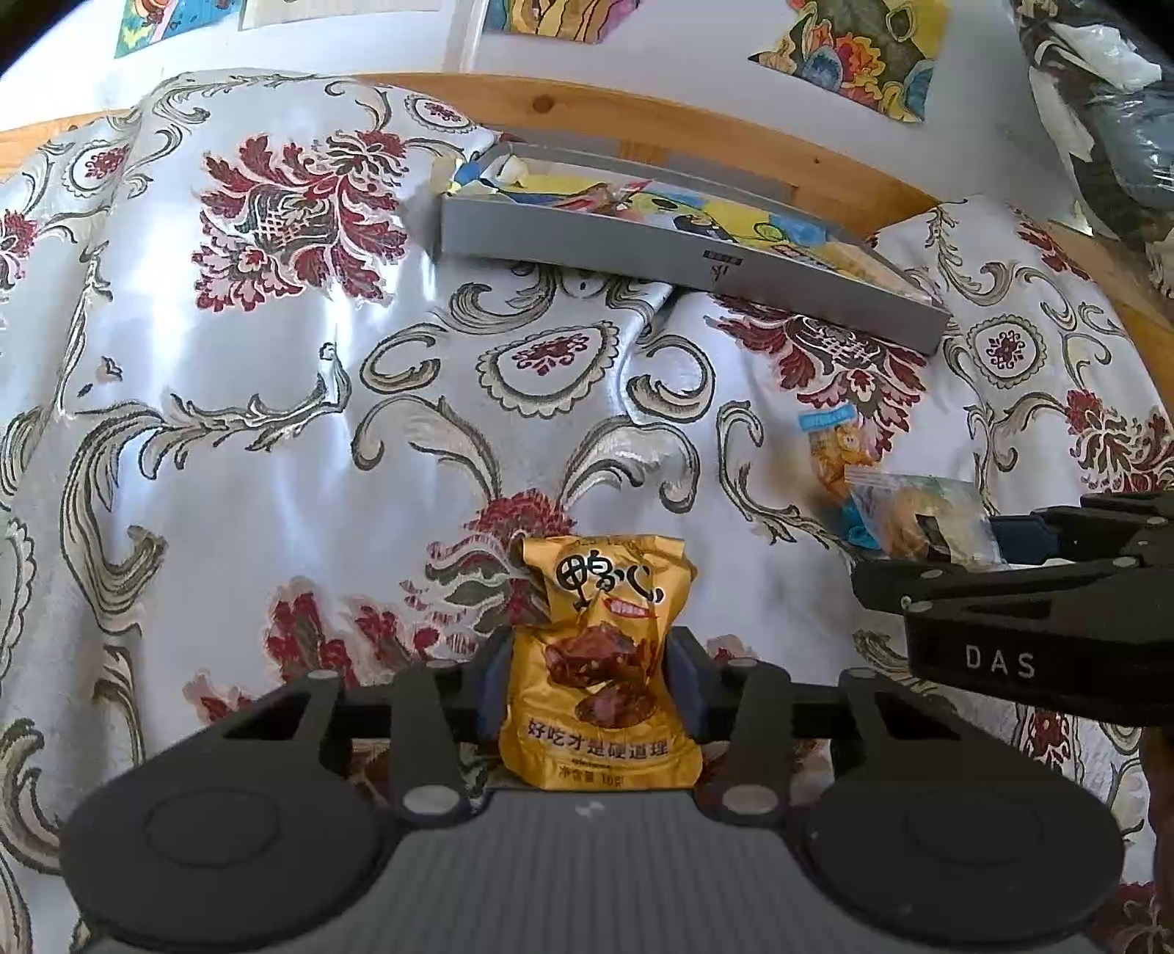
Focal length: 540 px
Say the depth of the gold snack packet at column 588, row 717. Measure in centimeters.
The distance from the camera to the gold snack packet at column 588, row 717 is 13.7 cm.

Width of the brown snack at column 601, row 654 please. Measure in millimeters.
Width-wise, the brown snack at column 601, row 654 comes in at 16 mm.

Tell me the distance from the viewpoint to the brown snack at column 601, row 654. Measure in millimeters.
The range from the camera to the brown snack at column 601, row 654 is 145 mm.

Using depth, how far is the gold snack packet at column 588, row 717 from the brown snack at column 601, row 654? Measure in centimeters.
Measured in 3D, the distance from the gold snack packet at column 588, row 717 to the brown snack at column 601, row 654 is 1.8 cm.

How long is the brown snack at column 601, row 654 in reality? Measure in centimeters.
The maximum extent of the brown snack at column 601, row 654 is roughly 2.5 cm.

